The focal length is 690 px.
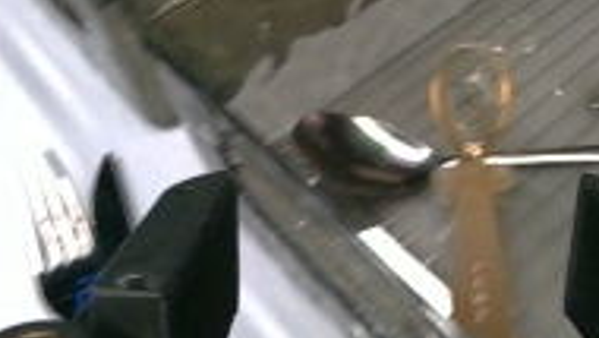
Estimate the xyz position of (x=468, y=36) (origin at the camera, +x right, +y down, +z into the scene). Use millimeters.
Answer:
(71, -55, 283)

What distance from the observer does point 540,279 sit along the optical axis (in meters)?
0.212

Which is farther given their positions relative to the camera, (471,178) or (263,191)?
(471,178)

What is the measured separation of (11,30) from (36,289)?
15.2cm

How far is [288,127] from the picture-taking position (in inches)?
10.47

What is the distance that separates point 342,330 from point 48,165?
0.465 ft

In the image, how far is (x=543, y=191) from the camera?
0.232 meters

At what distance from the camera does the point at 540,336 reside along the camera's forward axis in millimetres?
202

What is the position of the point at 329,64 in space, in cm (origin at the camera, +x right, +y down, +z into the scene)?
(1.2, -4.0, 26.1)

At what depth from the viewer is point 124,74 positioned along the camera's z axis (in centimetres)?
26.1

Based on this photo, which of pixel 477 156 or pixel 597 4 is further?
pixel 597 4

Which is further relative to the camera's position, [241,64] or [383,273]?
[241,64]

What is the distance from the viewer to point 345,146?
0.231 metres

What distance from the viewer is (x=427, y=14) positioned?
281 mm

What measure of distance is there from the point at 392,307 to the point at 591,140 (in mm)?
129

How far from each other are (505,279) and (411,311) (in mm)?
73

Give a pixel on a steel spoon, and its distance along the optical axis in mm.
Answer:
[386, 153], 232 mm

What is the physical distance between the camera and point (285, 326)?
0.219 m
